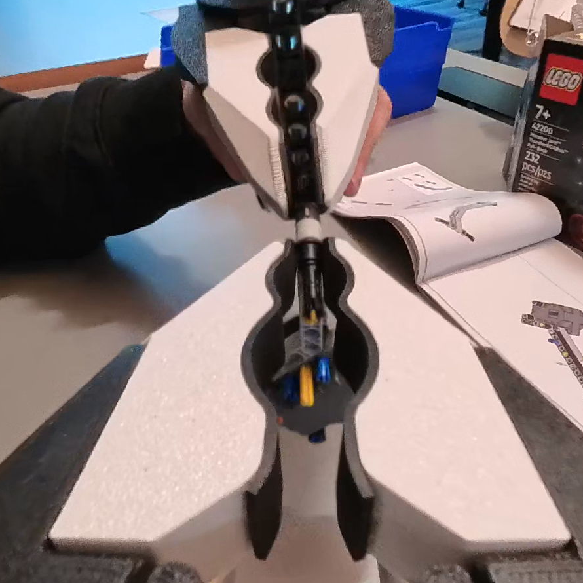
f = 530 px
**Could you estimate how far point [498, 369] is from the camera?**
3 in.

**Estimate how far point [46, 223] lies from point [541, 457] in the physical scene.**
15 in.

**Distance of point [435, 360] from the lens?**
4 in.

